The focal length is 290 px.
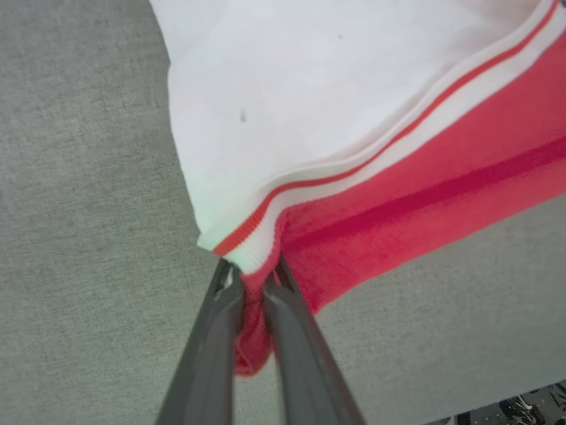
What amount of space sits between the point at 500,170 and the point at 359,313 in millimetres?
94

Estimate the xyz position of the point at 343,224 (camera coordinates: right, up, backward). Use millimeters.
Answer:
(27, -5, -131)

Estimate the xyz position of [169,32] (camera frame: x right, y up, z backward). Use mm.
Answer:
(-46, 73, -110)

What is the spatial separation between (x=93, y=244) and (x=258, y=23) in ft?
0.378

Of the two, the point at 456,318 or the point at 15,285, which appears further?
the point at 456,318

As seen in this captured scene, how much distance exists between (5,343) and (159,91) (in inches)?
5.34

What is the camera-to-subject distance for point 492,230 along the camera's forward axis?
6.10 inches

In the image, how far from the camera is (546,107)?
136 mm

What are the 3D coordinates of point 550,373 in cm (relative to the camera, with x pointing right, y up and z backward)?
(16.6, -10.0, -18.7)

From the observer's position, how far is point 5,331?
118 mm

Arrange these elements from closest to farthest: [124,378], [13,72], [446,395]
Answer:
[13,72] < [124,378] < [446,395]

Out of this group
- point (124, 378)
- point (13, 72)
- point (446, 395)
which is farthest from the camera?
point (446, 395)

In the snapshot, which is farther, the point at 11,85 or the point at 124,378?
the point at 124,378

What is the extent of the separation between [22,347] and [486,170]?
9.05 inches

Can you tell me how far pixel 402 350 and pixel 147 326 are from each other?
133 mm

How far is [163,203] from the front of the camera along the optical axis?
121 mm

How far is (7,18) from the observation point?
102mm

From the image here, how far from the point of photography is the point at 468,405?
182 mm

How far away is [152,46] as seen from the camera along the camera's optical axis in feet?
0.369

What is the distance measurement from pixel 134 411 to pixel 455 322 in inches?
6.91

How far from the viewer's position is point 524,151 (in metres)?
0.141

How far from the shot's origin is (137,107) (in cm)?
11.4
